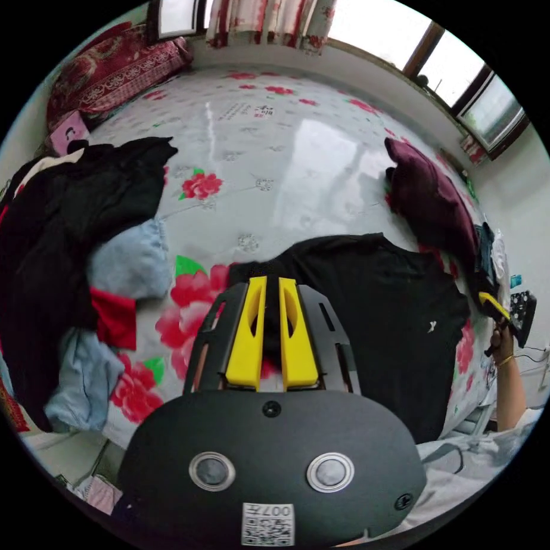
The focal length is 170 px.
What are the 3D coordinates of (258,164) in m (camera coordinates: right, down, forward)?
(-0.042, -0.288, 0.382)

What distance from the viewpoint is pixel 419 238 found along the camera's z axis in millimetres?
408

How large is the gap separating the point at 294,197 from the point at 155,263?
1.035ft

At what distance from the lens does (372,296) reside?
322 mm

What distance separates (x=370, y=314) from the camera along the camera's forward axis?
31.1cm

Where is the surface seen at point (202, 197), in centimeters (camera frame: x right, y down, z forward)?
(-16.2, -17.3, 33.2)

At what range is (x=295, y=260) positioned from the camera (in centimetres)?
31.4

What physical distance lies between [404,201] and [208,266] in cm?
53.0

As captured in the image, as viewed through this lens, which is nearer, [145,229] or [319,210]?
[145,229]

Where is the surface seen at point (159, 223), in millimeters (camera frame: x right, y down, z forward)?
(-241, -110, 295)

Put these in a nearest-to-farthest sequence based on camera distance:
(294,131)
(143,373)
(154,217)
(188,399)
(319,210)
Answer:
(188,399) < (143,373) < (154,217) < (319,210) < (294,131)

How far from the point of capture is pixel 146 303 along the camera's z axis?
0.256 meters

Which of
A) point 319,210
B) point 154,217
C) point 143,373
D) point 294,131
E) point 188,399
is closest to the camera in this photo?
point 188,399

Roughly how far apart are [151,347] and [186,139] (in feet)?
1.914

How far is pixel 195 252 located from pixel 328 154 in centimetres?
48.8

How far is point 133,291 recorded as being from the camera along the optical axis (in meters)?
0.225

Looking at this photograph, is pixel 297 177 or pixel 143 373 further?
pixel 297 177

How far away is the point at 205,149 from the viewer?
38.0 cm

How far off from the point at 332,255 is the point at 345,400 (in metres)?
0.314

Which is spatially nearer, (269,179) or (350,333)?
(350,333)

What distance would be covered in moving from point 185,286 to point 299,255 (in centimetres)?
22.0

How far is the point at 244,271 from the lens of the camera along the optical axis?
295mm

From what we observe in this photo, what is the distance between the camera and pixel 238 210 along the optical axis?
1.095ft
